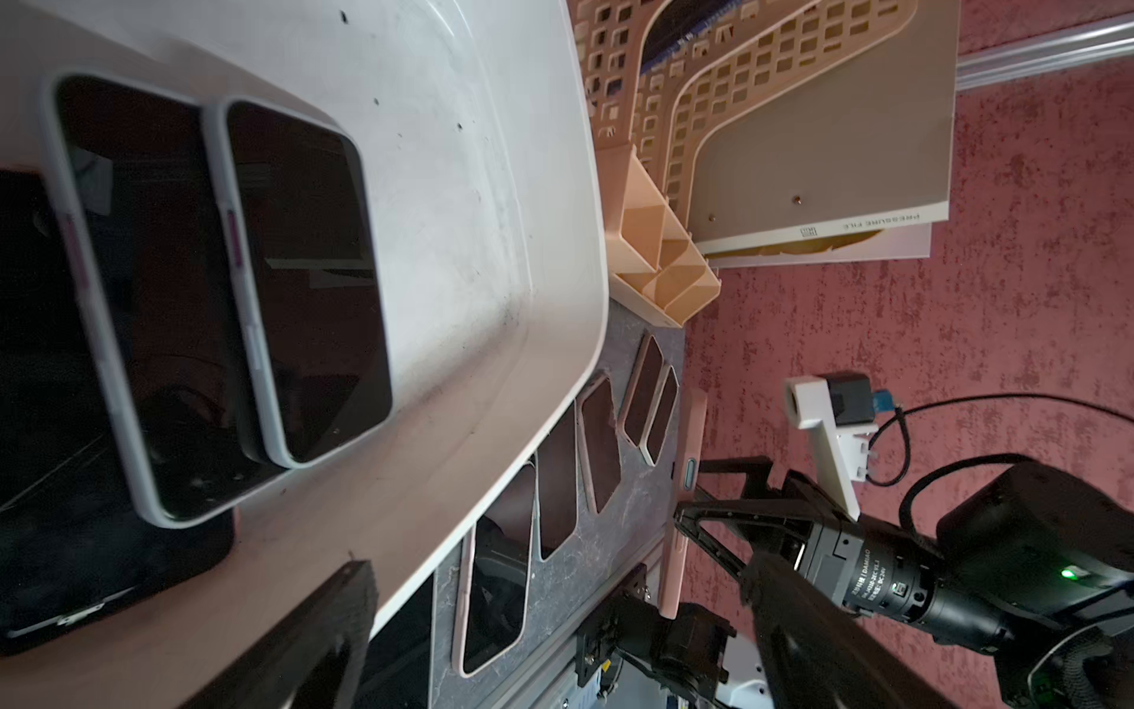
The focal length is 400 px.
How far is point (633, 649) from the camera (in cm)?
49.3
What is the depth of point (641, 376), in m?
0.568
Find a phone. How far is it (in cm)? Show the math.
Position in the image: (285, 163)
Endpoints: (232, 288), (374, 263)
Size in pixels = √((374 - 232)² + (288 - 263)²) = 144 px
True size ≈ 6.6 cm
Depth = focal length · true size / size in pixels = 400 · 6.6 / 144 = 18.3 cm
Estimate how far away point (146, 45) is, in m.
0.152
